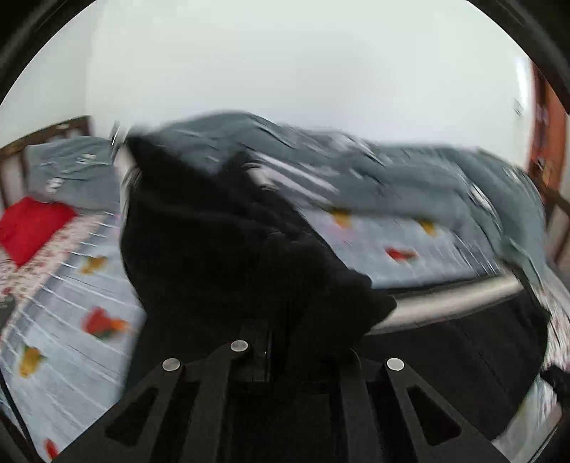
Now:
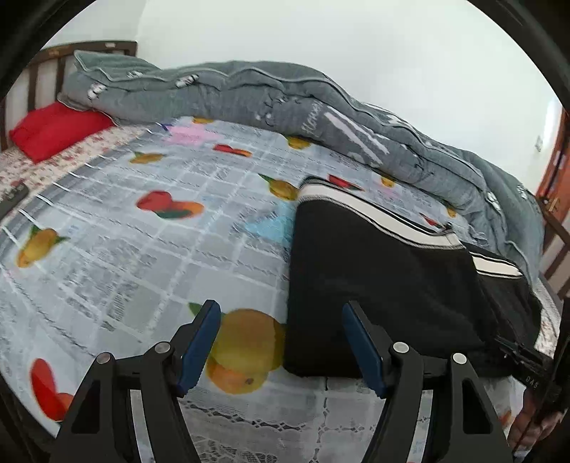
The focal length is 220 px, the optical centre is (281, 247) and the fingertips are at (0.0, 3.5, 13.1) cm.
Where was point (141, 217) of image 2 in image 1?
[88, 341]
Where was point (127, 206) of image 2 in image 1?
[79, 329]
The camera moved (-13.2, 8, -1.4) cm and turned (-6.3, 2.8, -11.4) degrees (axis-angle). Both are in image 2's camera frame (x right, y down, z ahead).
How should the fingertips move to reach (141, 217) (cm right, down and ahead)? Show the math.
Match in image 1: (88, 341)
Lens distortion: too large to triangulate
Estimated depth ≈ 19.2 cm
Right of the camera ≈ -14.5 cm
Down from the camera ≈ -3.1 cm
From the fingertips = (right, down, depth) - fingertips = (-14.5, -3.1, 19.2) - (0.0, 3.5, 13.1) = (-14.5, -6.6, 6.1) cm
Between the fingers? no
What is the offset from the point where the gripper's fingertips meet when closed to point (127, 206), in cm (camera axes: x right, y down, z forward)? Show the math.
Match in image 1: (79, 329)
Lens distortion: too large to triangulate
Estimated depth ≈ 19.8 cm
Right of the camera ≈ -17.2 cm
Down from the camera ≈ -4.5 cm
From the fingertips = (right, down, depth) - fingertips = (-17.2, -4.5, 19.8) - (0.0, 3.5, 13.1) = (-17.2, -8.0, 6.7) cm
Between the fingers? no
